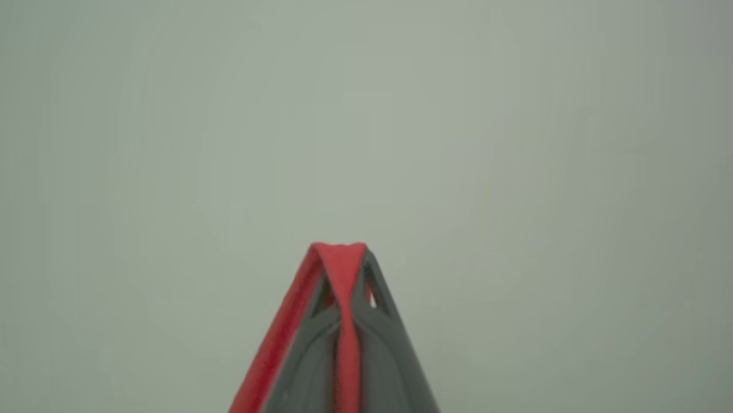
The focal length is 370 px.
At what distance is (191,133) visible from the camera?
1.551 ft

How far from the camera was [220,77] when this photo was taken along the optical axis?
0.479 m

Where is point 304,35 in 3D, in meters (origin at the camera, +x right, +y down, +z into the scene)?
(-0.079, -0.216, 0.492)

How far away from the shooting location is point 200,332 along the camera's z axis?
0.463 m

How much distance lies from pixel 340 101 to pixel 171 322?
1.201 feet

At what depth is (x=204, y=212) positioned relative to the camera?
0.471 metres

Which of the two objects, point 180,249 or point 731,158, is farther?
point 731,158

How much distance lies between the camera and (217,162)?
0.476m

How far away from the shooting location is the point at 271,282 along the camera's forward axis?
482 millimetres

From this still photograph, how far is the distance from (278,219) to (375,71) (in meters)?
0.231

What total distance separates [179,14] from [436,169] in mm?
382

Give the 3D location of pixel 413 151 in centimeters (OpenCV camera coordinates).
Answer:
(6.4, -7.3, 51.6)

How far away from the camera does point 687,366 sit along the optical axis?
0.609m

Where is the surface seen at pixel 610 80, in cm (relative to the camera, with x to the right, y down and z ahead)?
(35.0, -18.0, 56.4)

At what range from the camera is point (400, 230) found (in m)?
0.514

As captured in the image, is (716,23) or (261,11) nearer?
(261,11)

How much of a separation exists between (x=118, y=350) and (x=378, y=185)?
40.9cm

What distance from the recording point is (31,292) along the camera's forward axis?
42.5 centimetres

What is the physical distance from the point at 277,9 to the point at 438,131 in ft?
0.851

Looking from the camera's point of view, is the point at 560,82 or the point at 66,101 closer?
the point at 66,101
